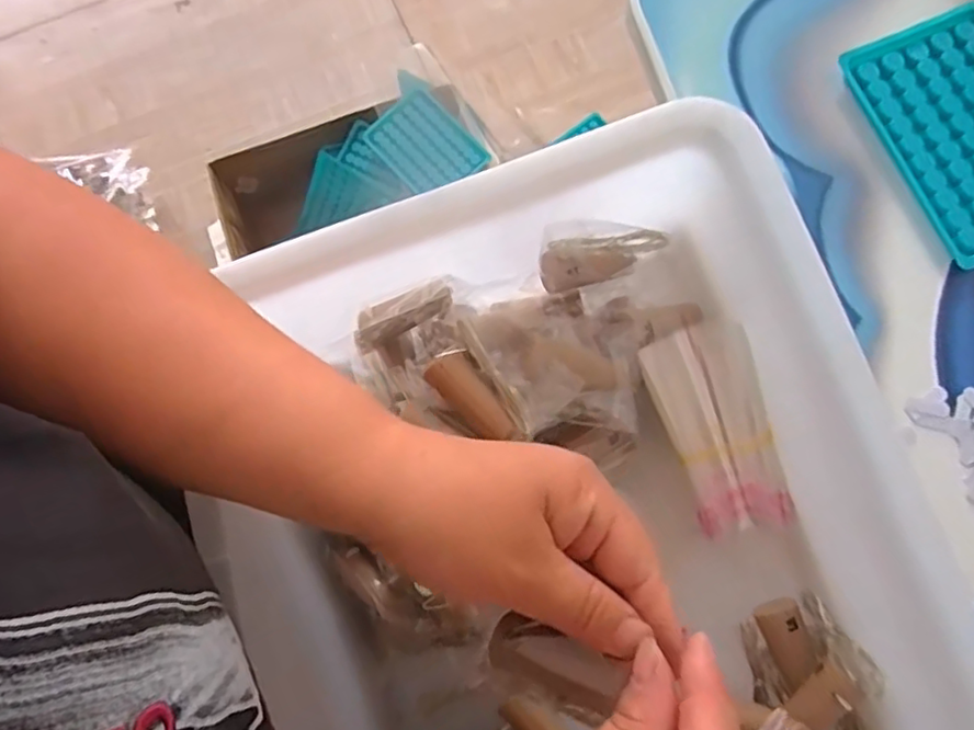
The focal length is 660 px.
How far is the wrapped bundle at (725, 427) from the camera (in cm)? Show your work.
Edge pixels: (687, 326), (742, 527)
Real size ≈ 10.6 cm
Size in the image = √((742 - 687)² + (527 - 326)²) = 208 px
Depth = focal length · real size / size in the image = 660 · 10.6 / 208 = 33.6 cm
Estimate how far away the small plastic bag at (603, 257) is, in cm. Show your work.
Edge pixels: (538, 266), (666, 233)
Real size ≈ 6.9 cm
Size in the image = √((666 - 538)² + (266 - 233)²) = 132 px
Depth = focal length · real size / size in the image = 660 · 6.9 / 132 = 34.5 cm
